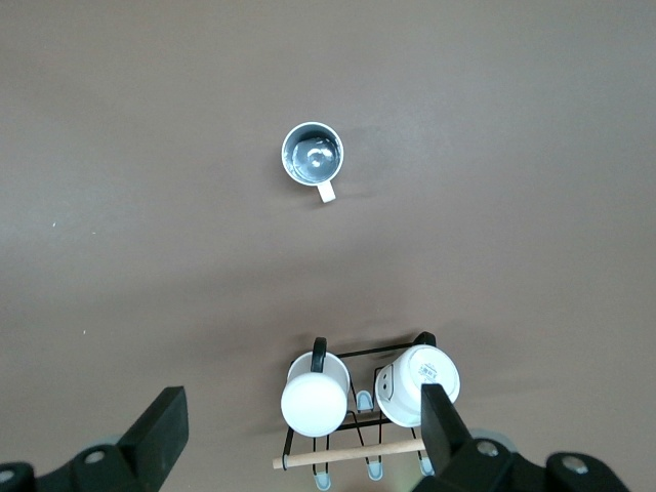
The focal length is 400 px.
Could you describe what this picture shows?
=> A robot's gripper reaches over a plain grayish-brown surface, with two white mugs on a black wire rack near its fingers and another mug standing alone farther away.
Checking: how far is the cup located at (313, 154) from my camera right now?
=> 60.3 cm
Along the viewing direction, how far away is point (488, 259)?
=> 63.1 cm
What's the length of the vector from point (26, 469) to the cup located at (313, 154)?
=> 54.3 cm
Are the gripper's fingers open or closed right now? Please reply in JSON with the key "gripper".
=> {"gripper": "open"}
which one closer to camera, point (26, 469) or point (310, 289)?
=> point (26, 469)
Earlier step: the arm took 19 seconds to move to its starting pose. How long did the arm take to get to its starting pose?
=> It took 19 seconds.
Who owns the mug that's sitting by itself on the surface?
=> Can't tell from the photo.
